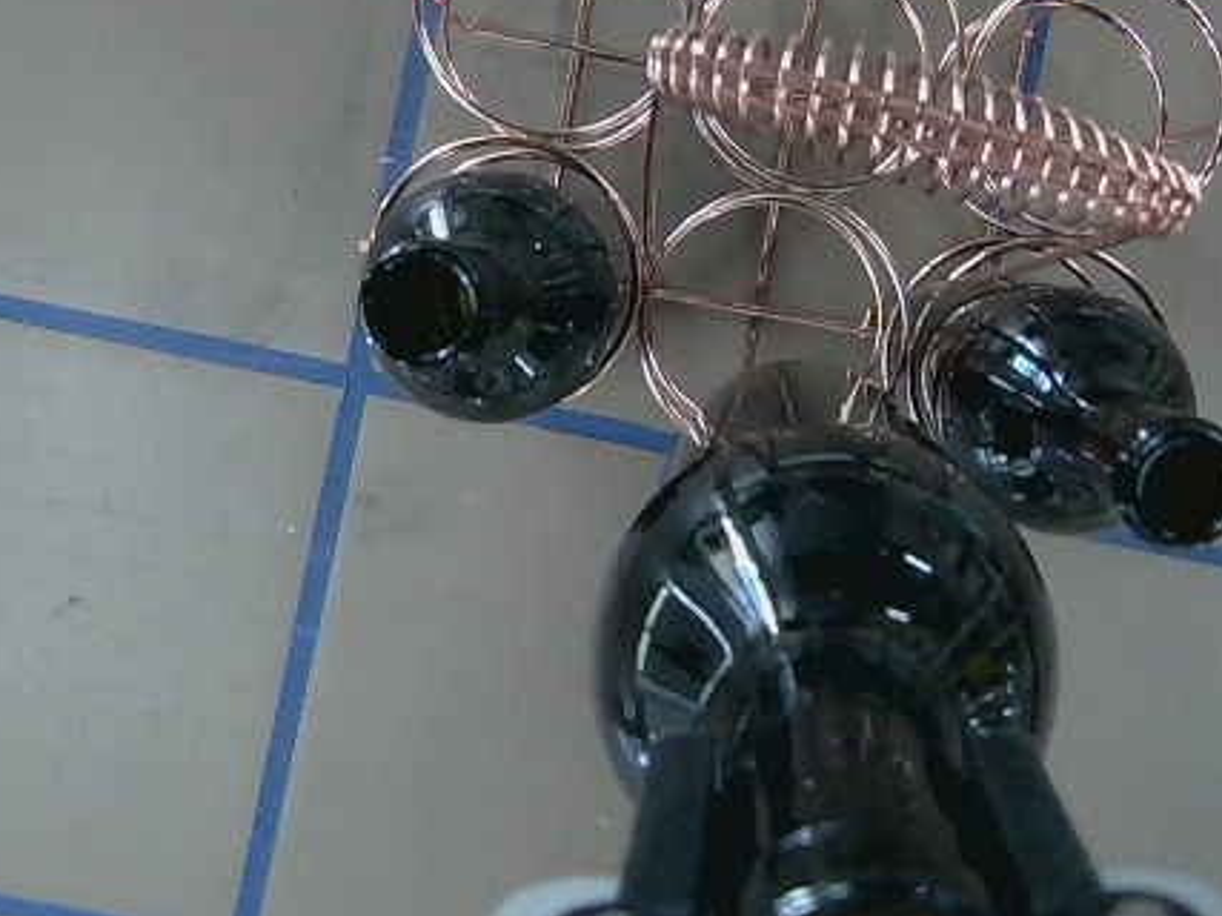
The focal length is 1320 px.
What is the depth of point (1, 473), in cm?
52.4
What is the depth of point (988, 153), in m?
0.21
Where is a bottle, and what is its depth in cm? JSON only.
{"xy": [493, 299], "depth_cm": 28.2}
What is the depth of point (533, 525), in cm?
53.4
